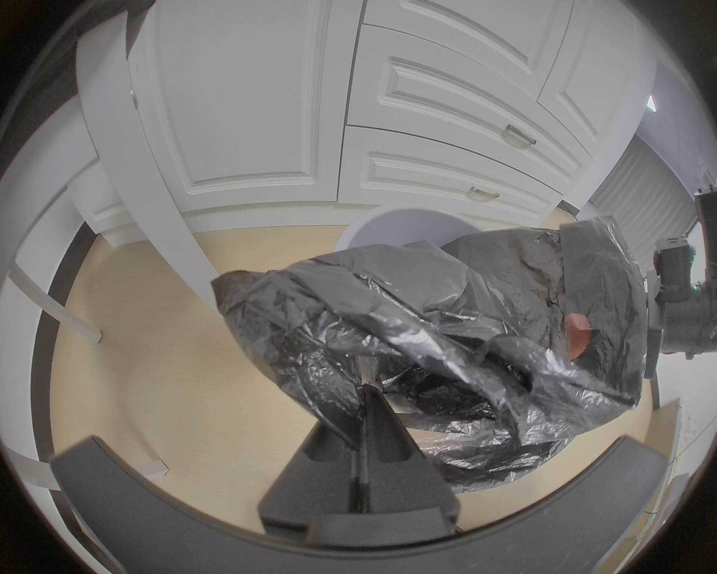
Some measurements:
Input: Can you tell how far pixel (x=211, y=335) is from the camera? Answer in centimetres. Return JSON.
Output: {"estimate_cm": 31.6}
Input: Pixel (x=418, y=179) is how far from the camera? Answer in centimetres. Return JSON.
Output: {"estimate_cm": 40.7}
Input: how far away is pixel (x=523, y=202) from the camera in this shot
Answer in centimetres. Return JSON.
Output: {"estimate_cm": 47.9}
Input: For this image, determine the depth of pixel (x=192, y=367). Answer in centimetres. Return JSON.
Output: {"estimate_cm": 27.7}
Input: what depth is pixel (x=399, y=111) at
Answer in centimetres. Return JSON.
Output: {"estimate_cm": 27.0}
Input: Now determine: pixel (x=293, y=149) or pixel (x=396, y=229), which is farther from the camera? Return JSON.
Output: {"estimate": "pixel (x=293, y=149)"}
